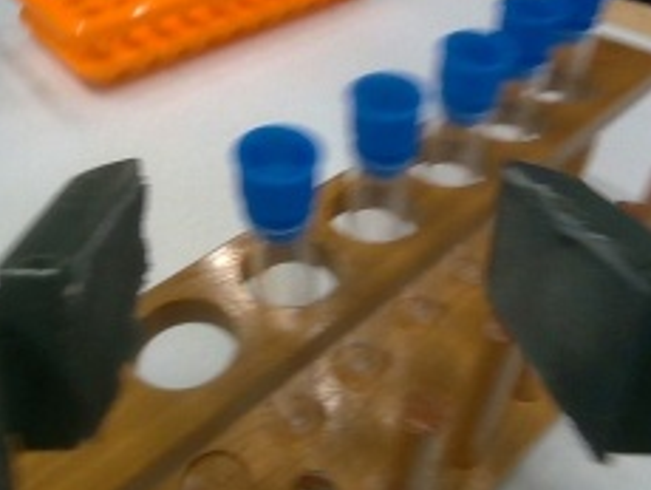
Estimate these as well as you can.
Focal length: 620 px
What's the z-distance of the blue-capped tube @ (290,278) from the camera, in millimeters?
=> 127 millimeters from the camera.
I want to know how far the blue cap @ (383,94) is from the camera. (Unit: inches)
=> The camera is 5.1 inches from the blue cap @ (383,94).
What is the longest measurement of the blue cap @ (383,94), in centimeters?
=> Approximately 2.1 centimeters.
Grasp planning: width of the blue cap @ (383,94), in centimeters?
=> Around 1.3 centimeters, I'd say.
